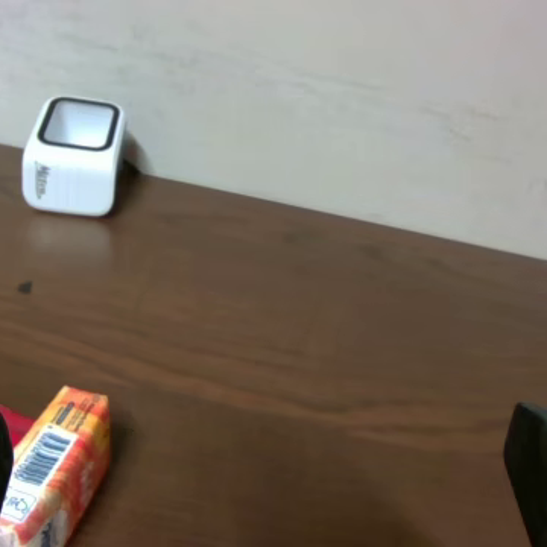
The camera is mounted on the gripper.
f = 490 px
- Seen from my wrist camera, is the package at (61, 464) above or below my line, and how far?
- 3.5 in down
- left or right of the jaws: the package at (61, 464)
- left
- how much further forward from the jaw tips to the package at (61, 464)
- 3.3 in
